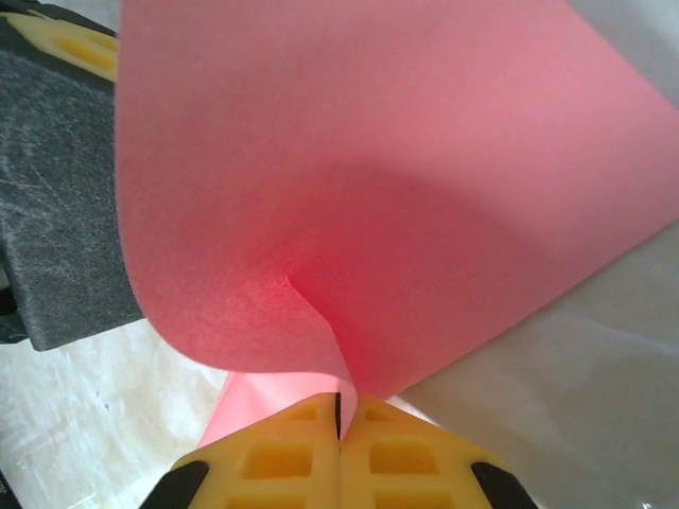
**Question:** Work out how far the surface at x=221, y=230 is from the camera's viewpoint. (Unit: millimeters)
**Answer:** Approx. 82 mm.

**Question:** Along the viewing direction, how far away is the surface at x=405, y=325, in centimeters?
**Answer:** Approx. 9.7 cm.

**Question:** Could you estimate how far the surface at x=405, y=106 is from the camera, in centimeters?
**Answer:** Approx. 8.5 cm.

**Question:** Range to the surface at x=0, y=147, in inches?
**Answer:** Approx. 2.5 in.

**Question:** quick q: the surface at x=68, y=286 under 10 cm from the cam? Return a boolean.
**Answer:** True

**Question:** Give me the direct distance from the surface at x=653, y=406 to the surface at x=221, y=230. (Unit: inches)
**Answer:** Approx. 3.3 in.

